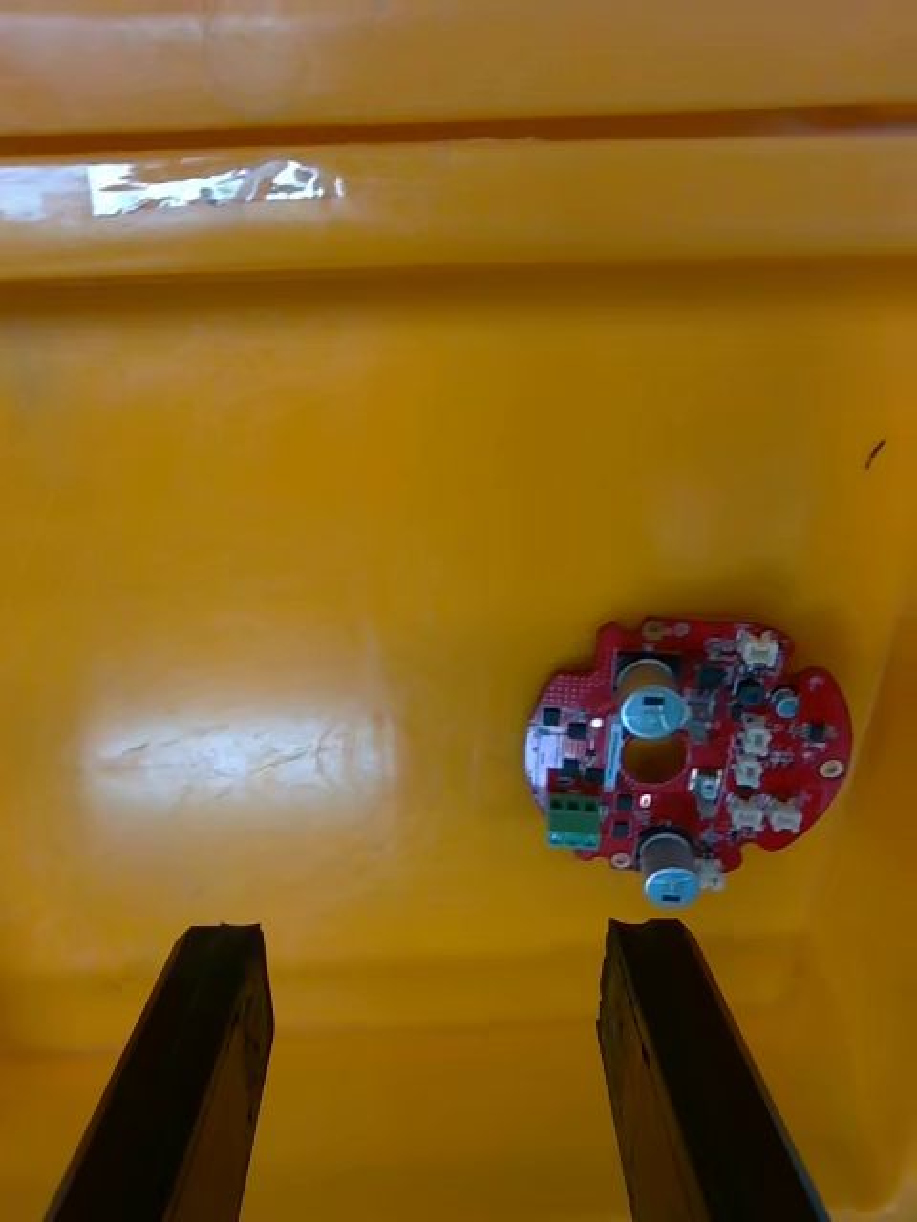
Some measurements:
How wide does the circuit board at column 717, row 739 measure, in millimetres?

around 91mm

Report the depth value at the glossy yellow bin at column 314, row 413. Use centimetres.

around 17.6cm

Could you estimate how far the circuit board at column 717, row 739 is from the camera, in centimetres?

around 21.0cm

